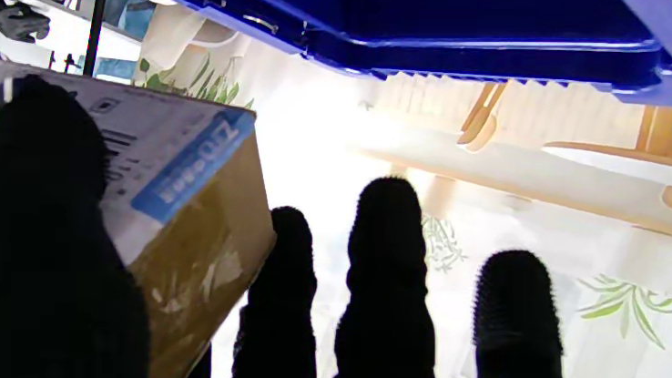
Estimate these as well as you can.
What distance is pixel (x=315, y=312) from the camera at in cm? No need to be exact. Tell me briefly. Close to 67 centimetres.
What distance is pixel (x=634, y=33) from the camera at in cm? No need to be exact. Tell me briefly. Close to 20 centimetres.
What distance is pixel (x=353, y=41) from the camera at in cm? No need to be exact. Tell me briefly. Close to 30 centimetres.
What distance is pixel (x=267, y=165) from the camera at in cm? No need to be exact. Tell me briefly. Close to 72 centimetres.
What distance is pixel (x=263, y=28) from the camera at in cm? No need to be exact. Tell me briefly. Close to 27 centimetres.
What distance is pixel (x=198, y=206) from the camera at in cm? No need to be exact. Tell me briefly. Close to 10 centimetres.
What's the z-distance of pixel (x=666, y=95) from the camera in cm? No need to be exact. Tell me briefly. About 20 centimetres from the camera.
How far from pixel (x=666, y=95) is pixel (x=263, y=28) in cm? No need to be exact. Tell me briefly. Looks like 18 centimetres.
